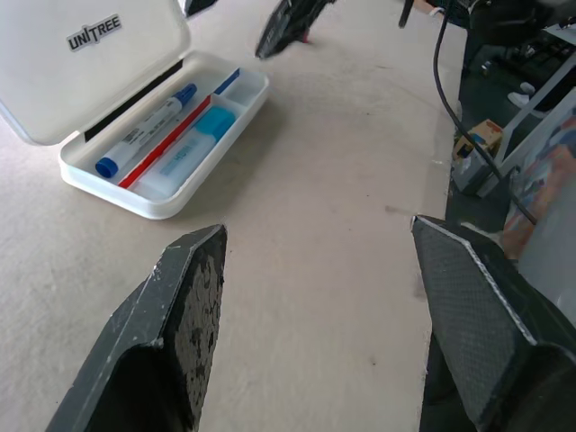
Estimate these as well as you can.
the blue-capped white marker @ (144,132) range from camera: 27 centimetres.
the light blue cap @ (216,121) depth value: 30 centimetres.
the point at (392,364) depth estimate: 20 centimetres.
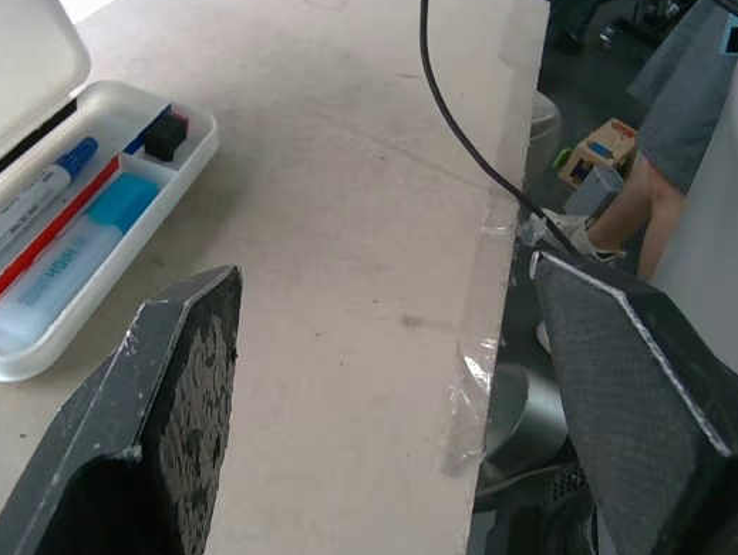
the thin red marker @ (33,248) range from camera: 26 centimetres.
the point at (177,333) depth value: 7 centimetres.
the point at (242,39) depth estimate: 44 centimetres.
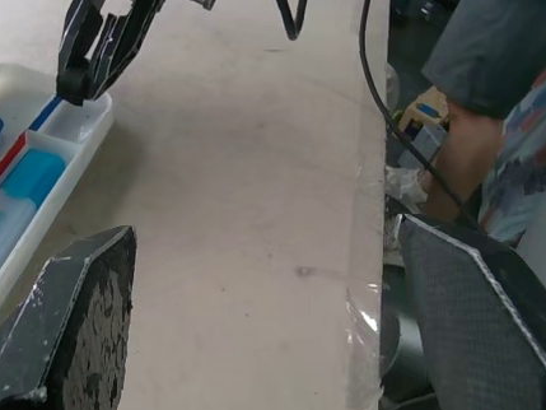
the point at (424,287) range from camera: 10 centimetres.
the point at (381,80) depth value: 48 centimetres.
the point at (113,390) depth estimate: 8 centimetres.
